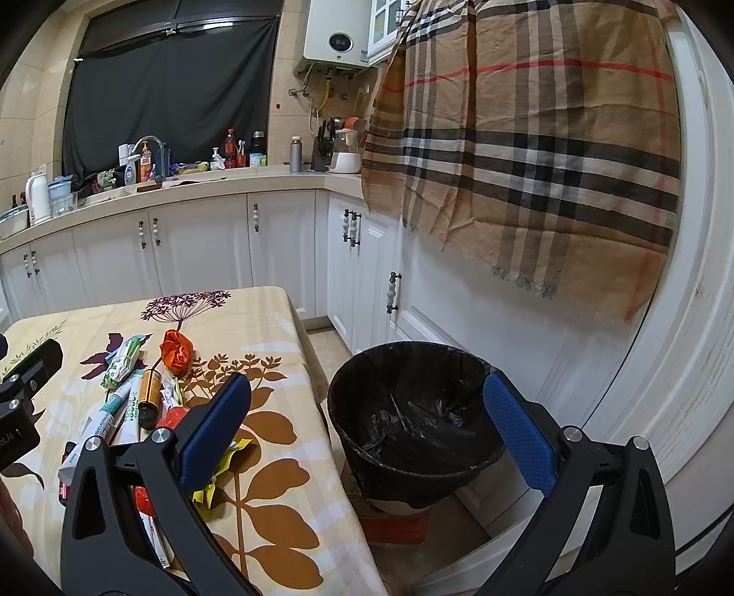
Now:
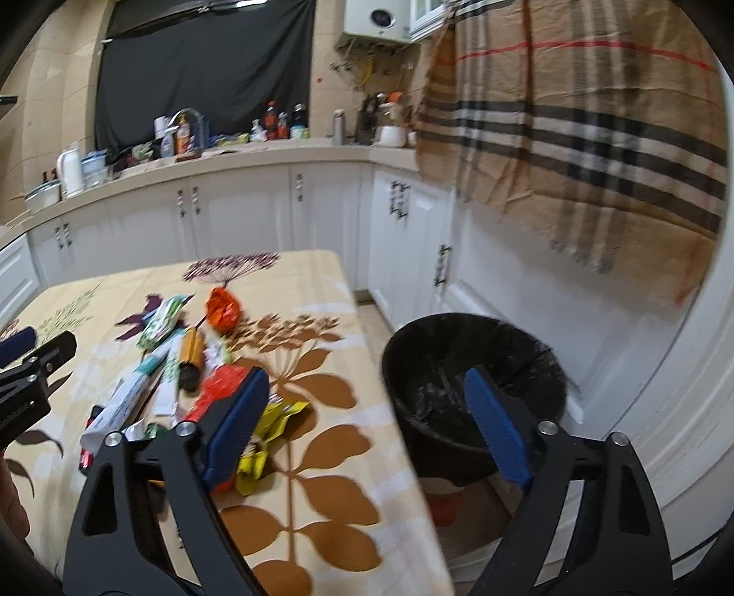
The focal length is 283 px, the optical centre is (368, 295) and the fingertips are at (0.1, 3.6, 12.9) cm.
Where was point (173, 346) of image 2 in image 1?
[133, 386]
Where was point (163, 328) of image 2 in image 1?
[123, 369]
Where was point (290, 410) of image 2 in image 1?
[236, 446]
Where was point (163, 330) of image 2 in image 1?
[123, 370]
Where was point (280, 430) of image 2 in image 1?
[227, 465]
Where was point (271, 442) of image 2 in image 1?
[220, 476]
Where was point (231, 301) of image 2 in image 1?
[183, 343]
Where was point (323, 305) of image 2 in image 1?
[268, 344]
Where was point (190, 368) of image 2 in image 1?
[148, 408]
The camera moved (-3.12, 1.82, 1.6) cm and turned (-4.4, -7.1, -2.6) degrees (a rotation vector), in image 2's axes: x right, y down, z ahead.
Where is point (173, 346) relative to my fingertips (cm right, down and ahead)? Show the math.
In image 1: (133, 386)
Lens distortion: too large to triangulate
Estimated depth ≈ 24.6 cm
Right of the camera ≈ -20.9 cm
Down from the camera ≈ 5.4 cm
From the fingertips = (right, down, depth) - fingertips = (-20.9, 5.4, 24.6) - (0.1, 3.6, 12.9) = (-21.0, 1.8, 11.7) cm
Is that point where the fingertips would close? no
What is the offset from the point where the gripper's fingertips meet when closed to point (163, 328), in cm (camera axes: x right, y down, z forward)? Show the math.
In image 1: (123, 369)
Lens distortion: too large to triangulate
Estimated depth ≈ 25.7 cm
Right of the camera ≈ -23.2 cm
Down from the camera ≈ 3.7 cm
From the fingertips = (right, down, depth) - fingertips = (-23.2, 3.7, 25.7) - (0.1, 3.6, 12.9) = (-23.3, 0.1, 12.8) cm
Is that point where the fingertips would close? no
